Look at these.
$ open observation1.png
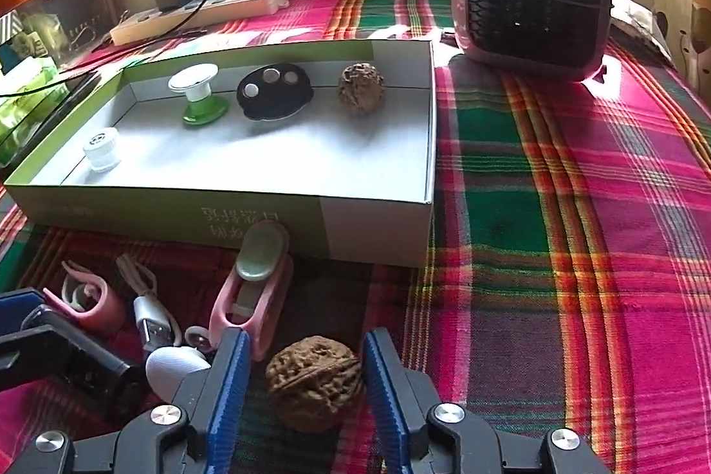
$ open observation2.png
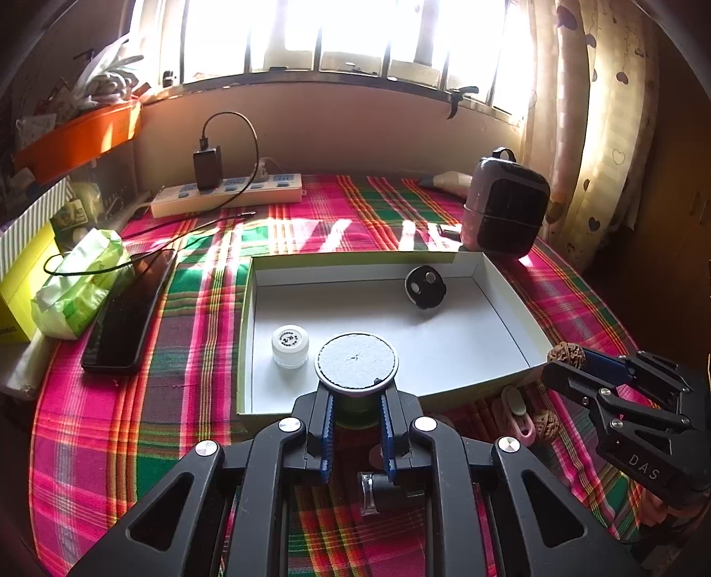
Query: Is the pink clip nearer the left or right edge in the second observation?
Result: Right
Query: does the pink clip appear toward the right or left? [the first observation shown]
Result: Left
